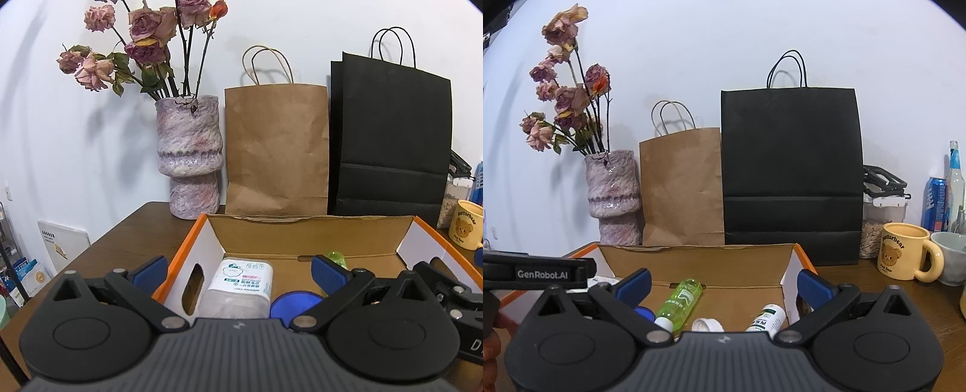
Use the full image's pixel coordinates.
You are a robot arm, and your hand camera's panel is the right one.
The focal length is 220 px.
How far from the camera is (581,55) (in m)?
0.499

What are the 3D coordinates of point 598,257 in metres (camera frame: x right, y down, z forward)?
(-0.217, 0.068, 0.334)

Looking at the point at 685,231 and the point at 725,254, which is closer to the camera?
the point at 725,254

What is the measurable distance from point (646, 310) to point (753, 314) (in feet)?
0.444

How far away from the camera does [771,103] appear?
0.355 meters

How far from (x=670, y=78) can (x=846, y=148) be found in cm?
44.5

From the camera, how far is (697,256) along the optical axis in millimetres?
327

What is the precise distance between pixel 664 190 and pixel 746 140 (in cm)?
21.3

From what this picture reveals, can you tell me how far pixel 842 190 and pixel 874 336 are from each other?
0.354 m

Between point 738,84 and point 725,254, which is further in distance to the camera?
point 738,84

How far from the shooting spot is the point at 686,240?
468 mm

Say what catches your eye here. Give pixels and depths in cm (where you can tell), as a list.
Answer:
- yellow bear mug (903, 256): 27.4 cm
- dark wooden table (860, 277): 32.1 cm
- black paper bag (791, 172): 37.0 cm
- lidded container (881, 217): 34.9 cm
- white cap (708, 324)
- blue can (935, 203)

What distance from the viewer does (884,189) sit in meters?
0.336

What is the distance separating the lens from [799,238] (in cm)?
38.6

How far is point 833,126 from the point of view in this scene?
1.096 ft

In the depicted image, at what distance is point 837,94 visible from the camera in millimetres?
318

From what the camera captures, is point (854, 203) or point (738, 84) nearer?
point (854, 203)

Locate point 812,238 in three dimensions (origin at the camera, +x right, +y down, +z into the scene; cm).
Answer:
(15.6, 3.7, 38.0)
